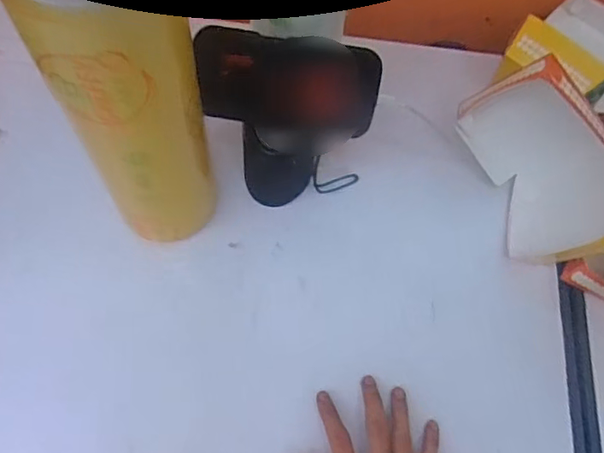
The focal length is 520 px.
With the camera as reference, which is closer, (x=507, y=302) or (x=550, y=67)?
(x=550, y=67)

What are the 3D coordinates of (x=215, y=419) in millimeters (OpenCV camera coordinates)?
(-82, 183, 496)

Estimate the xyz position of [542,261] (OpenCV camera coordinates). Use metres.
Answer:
(0.266, 0.038, 0.592)

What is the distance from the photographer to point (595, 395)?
530 mm

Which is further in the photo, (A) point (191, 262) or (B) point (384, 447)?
(A) point (191, 262)

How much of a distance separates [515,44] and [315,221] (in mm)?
290

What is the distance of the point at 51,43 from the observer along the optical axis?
1.008 ft

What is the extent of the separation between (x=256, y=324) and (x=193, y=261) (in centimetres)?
9.5

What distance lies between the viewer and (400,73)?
25.19 inches

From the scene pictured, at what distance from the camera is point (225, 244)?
0.561 m

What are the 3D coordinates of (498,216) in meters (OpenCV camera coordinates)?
(0.216, -0.011, 0.587)

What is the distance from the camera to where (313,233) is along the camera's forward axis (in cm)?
57.5

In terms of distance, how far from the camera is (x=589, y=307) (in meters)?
0.563

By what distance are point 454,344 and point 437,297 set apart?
1.95 inches

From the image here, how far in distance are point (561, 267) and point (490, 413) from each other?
181 millimetres

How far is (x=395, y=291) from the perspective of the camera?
0.558 m

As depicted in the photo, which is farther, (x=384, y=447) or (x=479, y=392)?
(x=479, y=392)

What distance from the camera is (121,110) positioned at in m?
0.355

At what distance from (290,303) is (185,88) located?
24.8 centimetres

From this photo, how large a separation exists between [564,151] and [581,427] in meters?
0.268

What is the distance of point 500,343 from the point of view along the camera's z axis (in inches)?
21.41
